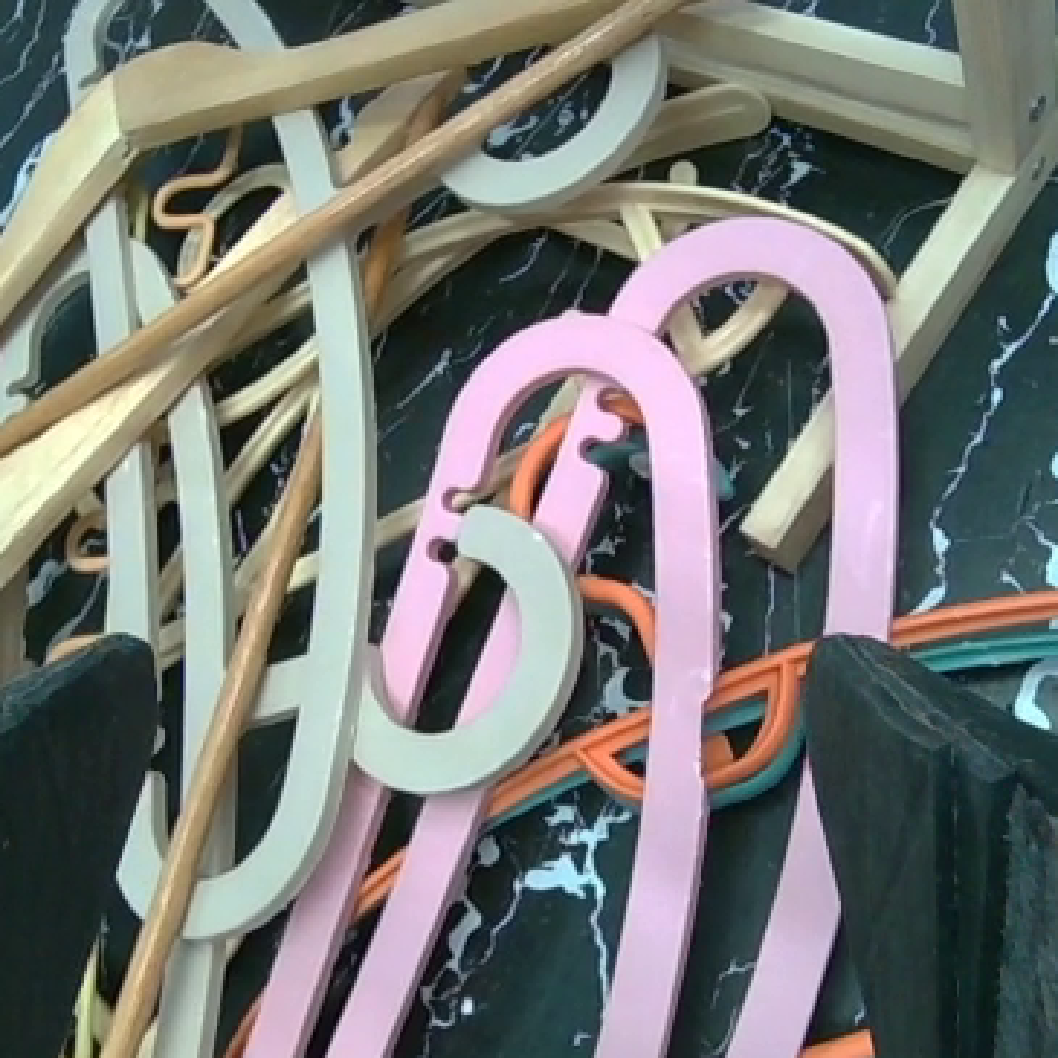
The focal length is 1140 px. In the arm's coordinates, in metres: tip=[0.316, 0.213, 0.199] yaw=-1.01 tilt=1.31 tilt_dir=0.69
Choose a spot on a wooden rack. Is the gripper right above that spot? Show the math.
Wooden rack: at (992, 111)
Going straight down, the gripper lands at: (794, 832)
Error right in the image ~ 0.081 m
Error up in the image ~ 0.170 m
Image right, in the arm's axes = (cos(yaw), sin(yaw)) = (cos(-1.01), sin(-1.01)) = (0.532, -0.847)
Image up, in the arm's axes = (-sin(yaw), cos(yaw)) = (0.847, 0.532)
Move = error right * image right + error up * image up = 0.081 * (0.532, -0.847) + 0.170 * (0.847, 0.532) = (0.187, 0.022) m
New position = tip + move = (0.316, 0.213) + (0.187, 0.022) = (0.503, 0.235) m
Distance to move = sqrt(0.187**2 + 0.022**2) = 0.188 m
Lined up (within 0.02 m)? 0.188 >= 0.02, so no
